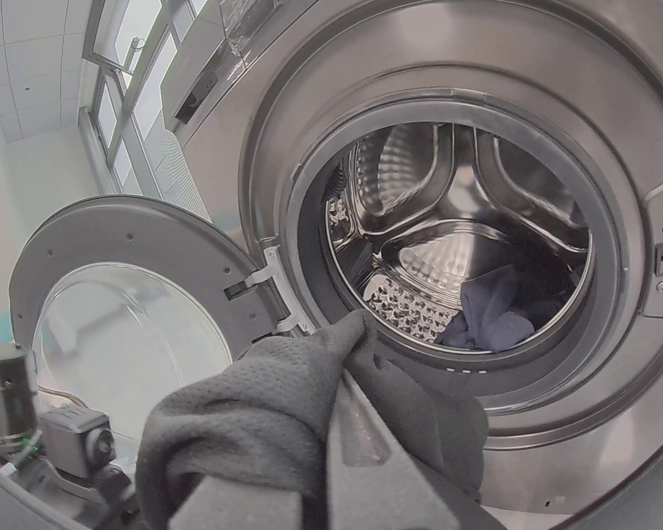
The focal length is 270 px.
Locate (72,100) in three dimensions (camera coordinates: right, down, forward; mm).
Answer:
(-3239, -1935, 2023)

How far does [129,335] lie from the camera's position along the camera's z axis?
0.276 metres

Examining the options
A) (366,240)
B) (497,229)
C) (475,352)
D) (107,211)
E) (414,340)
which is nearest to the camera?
(107,211)

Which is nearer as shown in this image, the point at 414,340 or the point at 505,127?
the point at 505,127

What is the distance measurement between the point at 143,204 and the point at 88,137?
155.33 inches

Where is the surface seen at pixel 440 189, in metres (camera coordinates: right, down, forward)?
(0.193, -0.127, 0.444)

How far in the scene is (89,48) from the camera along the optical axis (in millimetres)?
1378

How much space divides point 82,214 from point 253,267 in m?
0.233

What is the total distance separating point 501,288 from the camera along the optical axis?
1.186 ft

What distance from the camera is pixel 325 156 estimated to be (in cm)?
21.8

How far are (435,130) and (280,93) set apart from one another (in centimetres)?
30.4

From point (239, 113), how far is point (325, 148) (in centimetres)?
11.4

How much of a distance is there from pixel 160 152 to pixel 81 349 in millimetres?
2266

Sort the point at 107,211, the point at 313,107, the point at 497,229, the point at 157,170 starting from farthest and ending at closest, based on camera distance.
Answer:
the point at 157,170 > the point at 497,229 > the point at 107,211 > the point at 313,107

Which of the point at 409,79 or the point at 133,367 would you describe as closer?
the point at 409,79

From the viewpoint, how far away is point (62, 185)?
7.731ft

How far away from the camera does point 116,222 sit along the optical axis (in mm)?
261

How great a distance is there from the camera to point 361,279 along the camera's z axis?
0.563 m

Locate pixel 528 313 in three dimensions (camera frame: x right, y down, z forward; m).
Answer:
(0.258, 0.071, 0.313)

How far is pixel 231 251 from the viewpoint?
317mm

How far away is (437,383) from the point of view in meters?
0.310

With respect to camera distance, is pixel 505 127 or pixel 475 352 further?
pixel 475 352

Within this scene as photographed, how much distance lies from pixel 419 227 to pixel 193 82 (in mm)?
456
